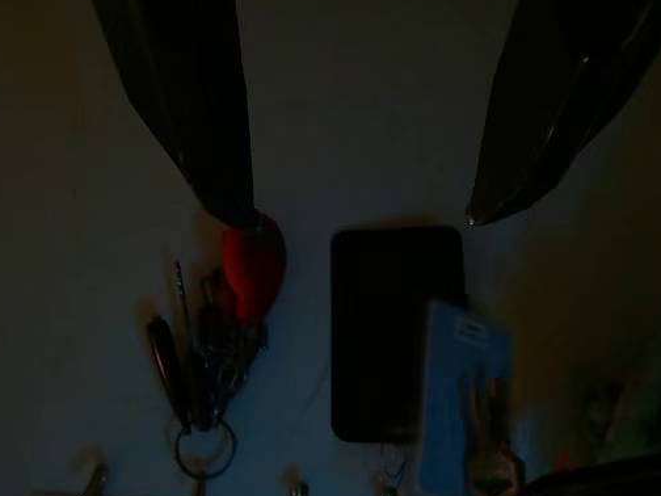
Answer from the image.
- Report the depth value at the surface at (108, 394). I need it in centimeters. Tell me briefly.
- The surface at (108, 394) appears at a camera distance of 24.1 cm.
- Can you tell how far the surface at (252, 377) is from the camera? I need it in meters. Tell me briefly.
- Relative to the camera, the surface at (252, 377) sits at a depth of 0.258 m.
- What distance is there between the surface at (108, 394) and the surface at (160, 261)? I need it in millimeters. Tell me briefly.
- As the crow flies, the surface at (108, 394) to the surface at (160, 261) is 68 mm.
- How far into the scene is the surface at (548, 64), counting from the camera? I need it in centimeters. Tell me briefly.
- Along the camera's viewing axis, the surface at (548, 64) is 7.8 cm out.
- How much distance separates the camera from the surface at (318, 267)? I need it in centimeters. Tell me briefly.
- Along the camera's viewing axis, the surface at (318, 267) is 28.0 cm out.
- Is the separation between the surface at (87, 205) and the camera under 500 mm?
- yes
